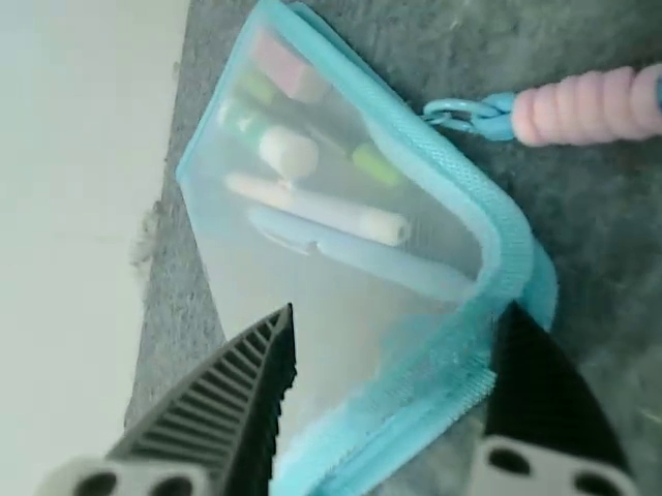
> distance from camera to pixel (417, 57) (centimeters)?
15.7cm.
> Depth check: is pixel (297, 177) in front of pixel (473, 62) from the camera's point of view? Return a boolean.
False
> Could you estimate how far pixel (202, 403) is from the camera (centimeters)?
9.1cm.
